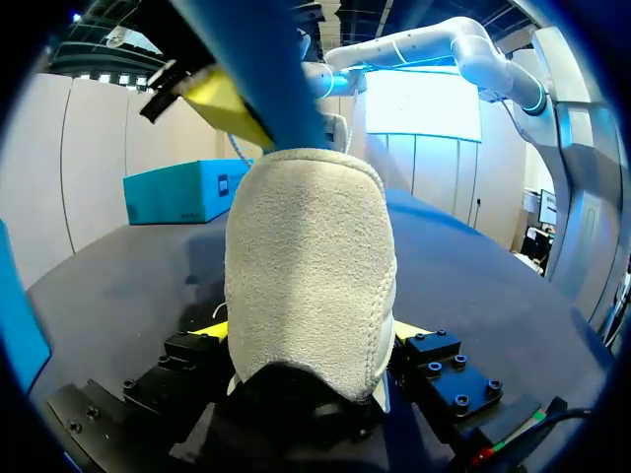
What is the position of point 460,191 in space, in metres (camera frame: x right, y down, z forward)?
(1.668, -0.562, 1.887)

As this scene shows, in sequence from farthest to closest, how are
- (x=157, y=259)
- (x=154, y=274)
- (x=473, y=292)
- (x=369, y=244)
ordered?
(x=157, y=259) → (x=154, y=274) → (x=473, y=292) → (x=369, y=244)

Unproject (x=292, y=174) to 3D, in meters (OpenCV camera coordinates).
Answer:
(-0.007, -0.021, 0.065)

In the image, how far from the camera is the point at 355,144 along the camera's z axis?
203.5 cm

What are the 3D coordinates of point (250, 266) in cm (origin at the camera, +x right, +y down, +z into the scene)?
(-1.9, 0.8, 6.2)

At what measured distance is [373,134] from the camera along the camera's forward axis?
1915 mm

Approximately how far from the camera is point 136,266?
0.747 feet

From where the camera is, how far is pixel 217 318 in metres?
0.159

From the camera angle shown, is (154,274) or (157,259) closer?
(154,274)

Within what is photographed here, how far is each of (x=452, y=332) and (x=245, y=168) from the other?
68.2 centimetres

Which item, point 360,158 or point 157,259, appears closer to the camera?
point 157,259

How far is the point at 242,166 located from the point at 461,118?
5.231 feet

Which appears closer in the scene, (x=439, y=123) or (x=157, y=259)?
(x=157, y=259)

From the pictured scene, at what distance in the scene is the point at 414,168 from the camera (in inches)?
75.55

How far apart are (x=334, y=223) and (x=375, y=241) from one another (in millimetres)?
14

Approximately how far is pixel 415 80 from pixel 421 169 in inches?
37.72

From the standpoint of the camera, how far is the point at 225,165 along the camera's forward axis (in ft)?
1.597

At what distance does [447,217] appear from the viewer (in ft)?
1.644

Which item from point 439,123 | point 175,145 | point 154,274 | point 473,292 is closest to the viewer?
point 473,292

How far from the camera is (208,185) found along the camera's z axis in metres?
0.416

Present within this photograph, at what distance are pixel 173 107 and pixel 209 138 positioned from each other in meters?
0.717

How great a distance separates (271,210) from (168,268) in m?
0.254

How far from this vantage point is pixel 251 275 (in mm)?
62
